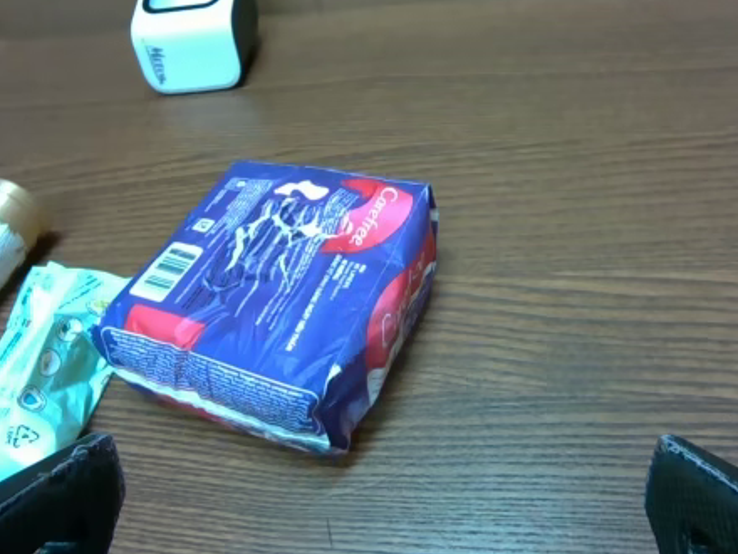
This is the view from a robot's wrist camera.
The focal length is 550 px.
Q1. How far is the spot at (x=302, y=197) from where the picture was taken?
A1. 264 mm

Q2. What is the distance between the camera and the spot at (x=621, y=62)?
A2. 417 mm

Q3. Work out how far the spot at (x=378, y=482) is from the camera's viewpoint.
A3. 226 mm

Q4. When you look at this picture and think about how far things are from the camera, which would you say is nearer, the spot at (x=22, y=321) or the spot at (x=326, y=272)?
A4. the spot at (x=326, y=272)

